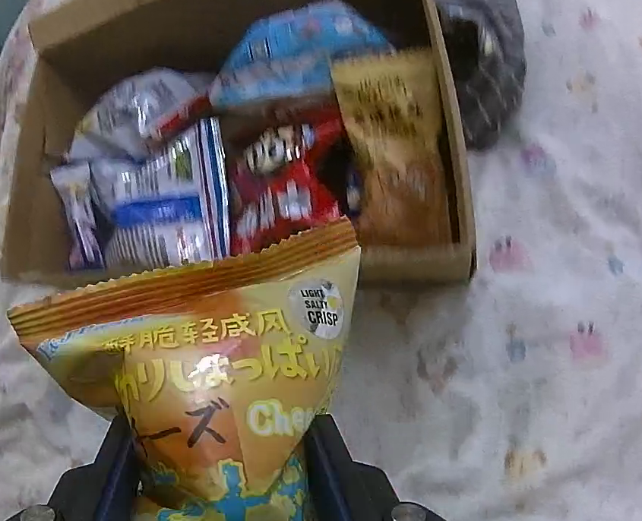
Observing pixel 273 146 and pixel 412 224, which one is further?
pixel 273 146

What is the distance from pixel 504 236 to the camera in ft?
0.866

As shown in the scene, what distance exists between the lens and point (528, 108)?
11.30 inches

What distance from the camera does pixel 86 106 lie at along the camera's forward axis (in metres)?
0.336

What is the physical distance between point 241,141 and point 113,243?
0.352ft

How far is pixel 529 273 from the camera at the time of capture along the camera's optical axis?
24.4 centimetres

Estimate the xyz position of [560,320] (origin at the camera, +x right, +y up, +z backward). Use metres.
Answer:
(0.127, -0.027, -0.221)

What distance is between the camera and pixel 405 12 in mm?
274

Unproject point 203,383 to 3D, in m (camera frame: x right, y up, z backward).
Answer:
(-0.023, -0.024, -0.088)

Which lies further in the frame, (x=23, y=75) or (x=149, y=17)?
(x=23, y=75)

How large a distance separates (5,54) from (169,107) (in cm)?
38.6

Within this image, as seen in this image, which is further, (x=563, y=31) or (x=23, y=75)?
(x=23, y=75)

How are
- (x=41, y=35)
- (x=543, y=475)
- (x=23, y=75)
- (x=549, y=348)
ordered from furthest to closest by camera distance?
(x=23, y=75) > (x=41, y=35) > (x=549, y=348) > (x=543, y=475)

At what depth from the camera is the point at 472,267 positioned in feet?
0.761

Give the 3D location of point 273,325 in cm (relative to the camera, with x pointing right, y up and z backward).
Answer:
(-1.0, -1.4, -10.2)

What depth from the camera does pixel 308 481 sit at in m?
0.094

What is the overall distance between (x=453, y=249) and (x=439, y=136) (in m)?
0.072

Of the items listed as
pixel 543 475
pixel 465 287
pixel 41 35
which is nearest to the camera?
pixel 543 475

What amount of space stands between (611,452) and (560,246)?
0.117m

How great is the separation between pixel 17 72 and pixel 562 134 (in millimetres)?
569

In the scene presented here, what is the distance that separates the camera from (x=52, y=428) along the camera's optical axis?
11.35 inches

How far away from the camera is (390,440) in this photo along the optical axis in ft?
0.745
